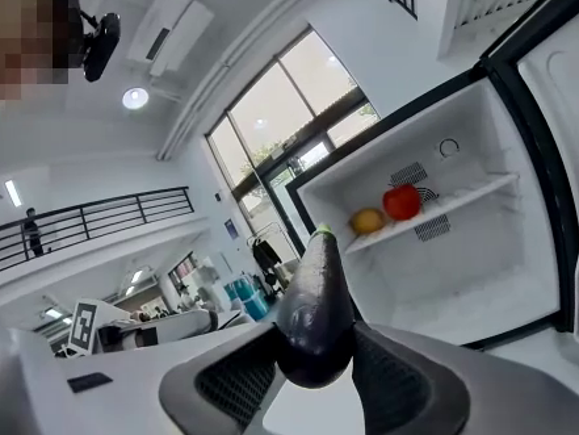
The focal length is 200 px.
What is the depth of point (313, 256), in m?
0.137
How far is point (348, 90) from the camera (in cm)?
288.9
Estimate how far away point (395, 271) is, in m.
0.534
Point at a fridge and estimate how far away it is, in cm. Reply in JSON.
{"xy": [461, 263], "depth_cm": 44.3}
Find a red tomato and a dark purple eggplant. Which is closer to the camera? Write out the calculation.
Red tomato: pixel (402, 203), depth ≈ 37.0 cm
Dark purple eggplant: pixel (315, 321), depth ≈ 9.5 cm
Compare the depths: 9.5 < 37.0
Answer: dark purple eggplant
